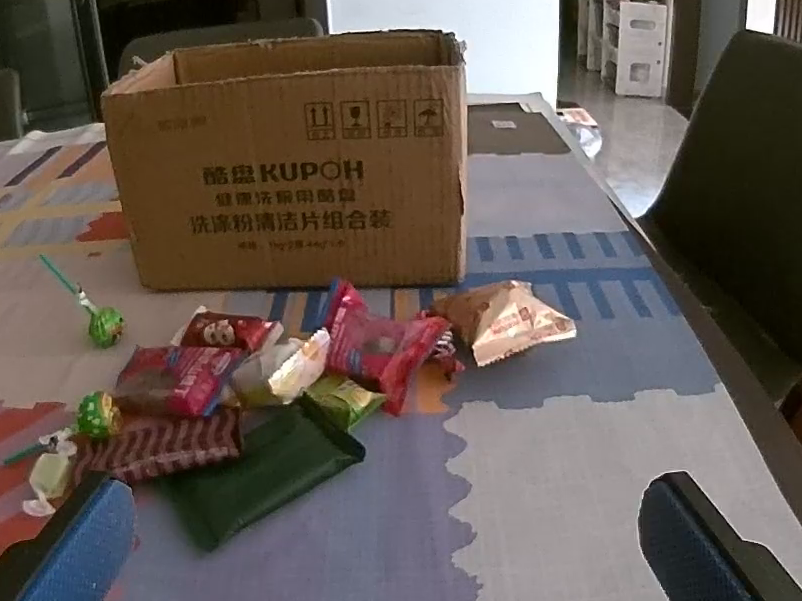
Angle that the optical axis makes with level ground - 34 degrees
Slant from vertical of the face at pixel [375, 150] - 1 degree
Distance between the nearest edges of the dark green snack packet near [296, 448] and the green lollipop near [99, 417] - 4.9 cm
